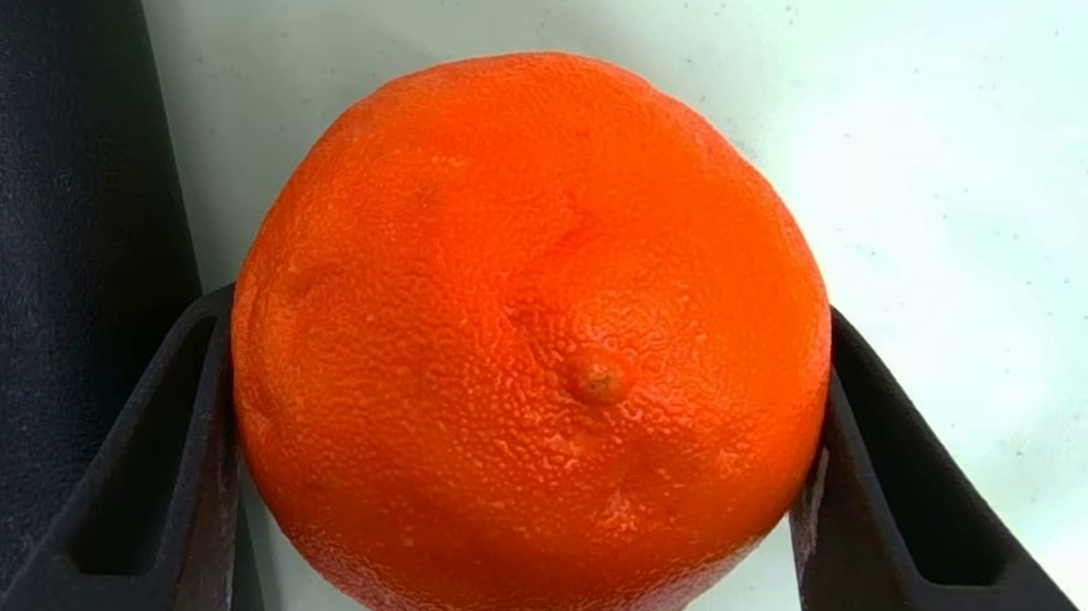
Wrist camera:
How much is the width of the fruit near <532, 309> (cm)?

6.3

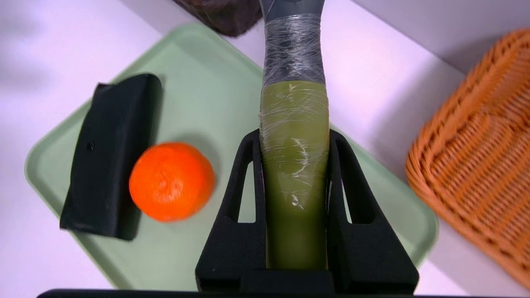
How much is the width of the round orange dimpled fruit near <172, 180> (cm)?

6.8

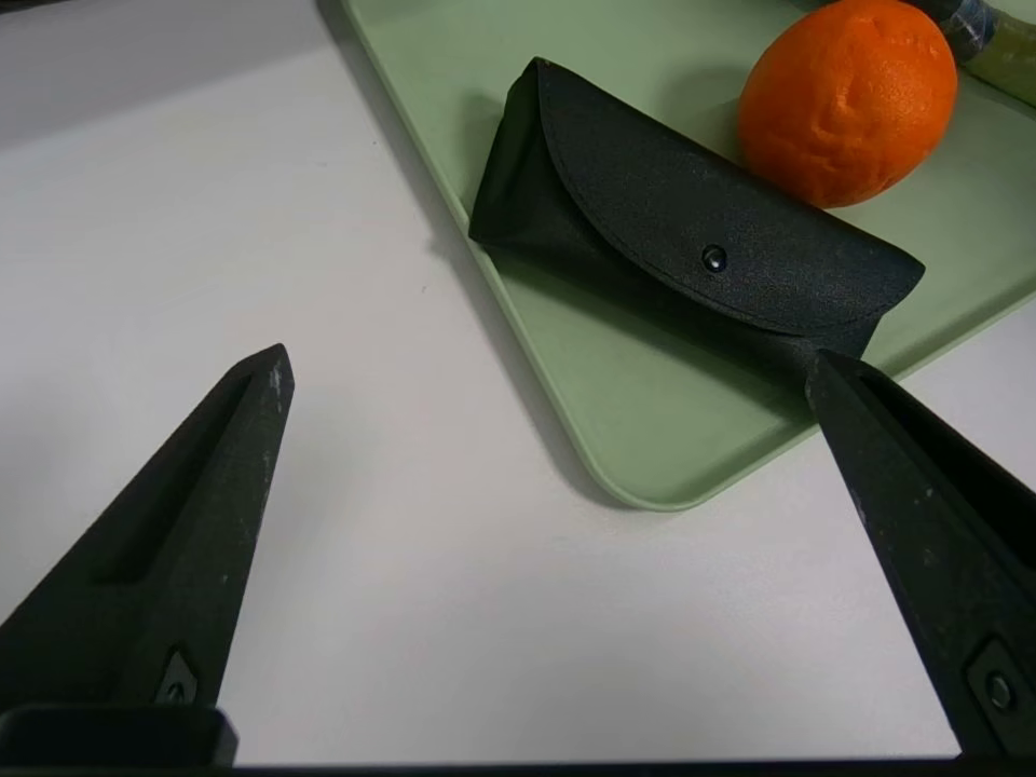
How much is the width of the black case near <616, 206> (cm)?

6.3

